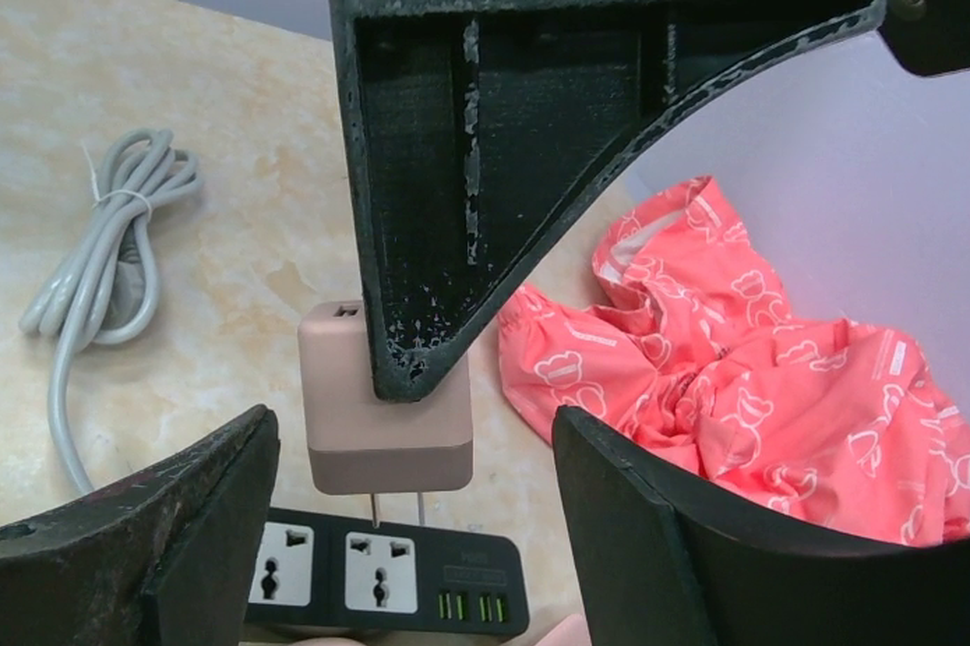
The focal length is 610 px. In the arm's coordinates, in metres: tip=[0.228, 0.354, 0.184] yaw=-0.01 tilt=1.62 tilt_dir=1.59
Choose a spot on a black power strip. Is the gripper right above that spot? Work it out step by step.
Black power strip: pixel (471, 614)
Where the gripper would land: (419, 422)
Error right in the picture ≈ 0.097 m
Error up in the picture ≈ 0.012 m (measured in the arm's xy plane; from this camera angle, the point appears below the landing spot)
Picture right, in the arm's axes = (cos(yaw), sin(yaw)) = (cos(-0.01), sin(-0.01)) = (1.000, -0.010)
Picture up, in the arm's axes = (-sin(yaw), cos(yaw)) = (0.010, 1.000)
Move = error right × picture right + error up × picture up = 0.097 × (1.000, -0.010) + 0.012 × (0.010, 1.000) = (0.097, 0.011) m
Target = tip + move = (0.228, 0.354) + (0.097, 0.011) = (0.325, 0.365) m
Distance to move = √(0.097² + 0.011²) = 0.098 m
Lined up (within 0.02 m)? 0.098 ≥ 0.02, so no
